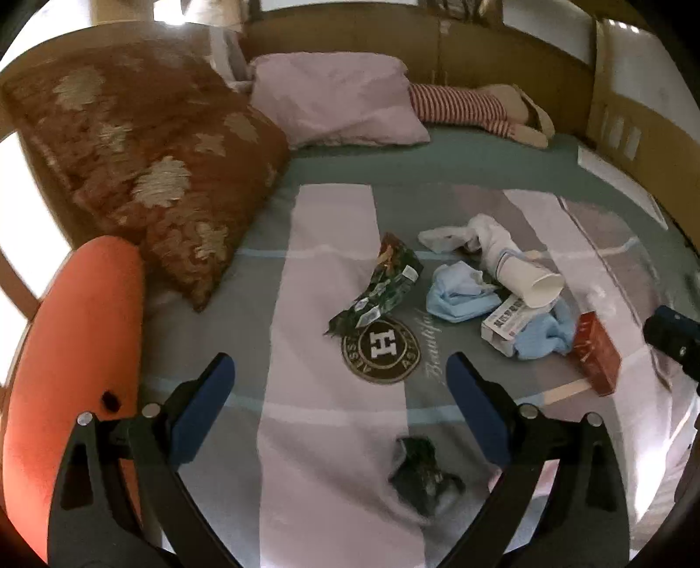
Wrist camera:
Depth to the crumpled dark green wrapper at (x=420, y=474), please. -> Its depth is about 13.4 centimetres.
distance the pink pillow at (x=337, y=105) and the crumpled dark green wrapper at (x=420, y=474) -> They're about 72.4 centimetres apart.
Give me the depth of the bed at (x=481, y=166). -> About 52.8 centimetres from the camera.
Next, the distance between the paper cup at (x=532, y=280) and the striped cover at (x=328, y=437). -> Just about 24.2 centimetres.
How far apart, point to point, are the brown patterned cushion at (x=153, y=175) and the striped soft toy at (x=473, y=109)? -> ~94.3 centimetres
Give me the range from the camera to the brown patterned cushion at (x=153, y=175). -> I'd estimate 25.0 centimetres.
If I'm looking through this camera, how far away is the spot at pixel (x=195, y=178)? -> Maybe 28.1 centimetres.
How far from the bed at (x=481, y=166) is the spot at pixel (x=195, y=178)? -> approx 58.8 centimetres
